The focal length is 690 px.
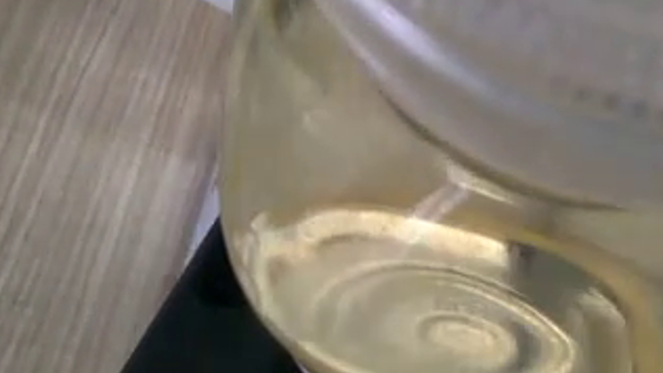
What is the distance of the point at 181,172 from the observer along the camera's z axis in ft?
0.87

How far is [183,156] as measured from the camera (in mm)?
269

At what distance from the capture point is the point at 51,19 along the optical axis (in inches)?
10.78

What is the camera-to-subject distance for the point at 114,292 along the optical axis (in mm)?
241

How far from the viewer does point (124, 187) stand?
10.09 inches

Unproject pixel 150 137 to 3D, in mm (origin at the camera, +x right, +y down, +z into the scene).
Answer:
(-65, -19, 268)

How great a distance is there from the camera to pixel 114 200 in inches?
9.99

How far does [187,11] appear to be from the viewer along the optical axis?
0.30 metres

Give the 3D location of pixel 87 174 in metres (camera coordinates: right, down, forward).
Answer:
(-0.082, -0.005, 0.254)

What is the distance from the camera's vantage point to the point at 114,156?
26.0 cm

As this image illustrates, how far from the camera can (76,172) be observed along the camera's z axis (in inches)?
9.96

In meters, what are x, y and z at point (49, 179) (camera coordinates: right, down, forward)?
(-0.093, -0.003, 0.249)

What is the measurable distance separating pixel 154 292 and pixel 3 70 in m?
0.10
